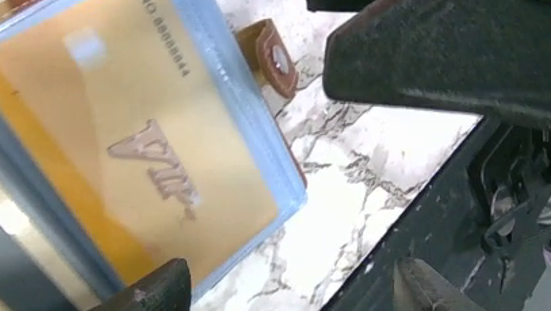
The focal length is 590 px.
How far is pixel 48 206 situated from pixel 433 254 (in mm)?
207

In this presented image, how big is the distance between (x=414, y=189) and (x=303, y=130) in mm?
83

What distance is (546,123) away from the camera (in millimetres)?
107

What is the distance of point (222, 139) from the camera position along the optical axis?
0.603 feet

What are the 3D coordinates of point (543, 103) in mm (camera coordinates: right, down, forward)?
(50, -10, 107)

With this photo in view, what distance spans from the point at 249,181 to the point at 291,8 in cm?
8.0

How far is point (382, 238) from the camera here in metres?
0.27

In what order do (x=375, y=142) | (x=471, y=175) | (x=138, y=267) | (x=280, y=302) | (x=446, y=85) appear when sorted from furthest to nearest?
(x=471, y=175)
(x=375, y=142)
(x=280, y=302)
(x=138, y=267)
(x=446, y=85)

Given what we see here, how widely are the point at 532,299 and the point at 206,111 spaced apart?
297 millimetres

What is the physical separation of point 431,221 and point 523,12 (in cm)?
21.3

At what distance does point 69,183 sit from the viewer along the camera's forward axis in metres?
0.16

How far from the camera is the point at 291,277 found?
23.0 centimetres

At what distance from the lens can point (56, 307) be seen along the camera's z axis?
0.16 metres

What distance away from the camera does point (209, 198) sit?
0.18 meters

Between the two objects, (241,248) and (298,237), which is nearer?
(241,248)

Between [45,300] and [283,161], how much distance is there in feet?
0.28

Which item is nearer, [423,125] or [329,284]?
[329,284]

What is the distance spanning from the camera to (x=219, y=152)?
18.3 centimetres

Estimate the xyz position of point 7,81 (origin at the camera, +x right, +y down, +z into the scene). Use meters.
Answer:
(-0.065, -0.018, 0.149)

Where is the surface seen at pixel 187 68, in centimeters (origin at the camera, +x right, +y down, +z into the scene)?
(-2.5, -2.5, 17.4)

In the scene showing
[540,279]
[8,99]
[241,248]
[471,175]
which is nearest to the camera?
[8,99]

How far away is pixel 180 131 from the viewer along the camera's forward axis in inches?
6.88

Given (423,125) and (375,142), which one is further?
(423,125)
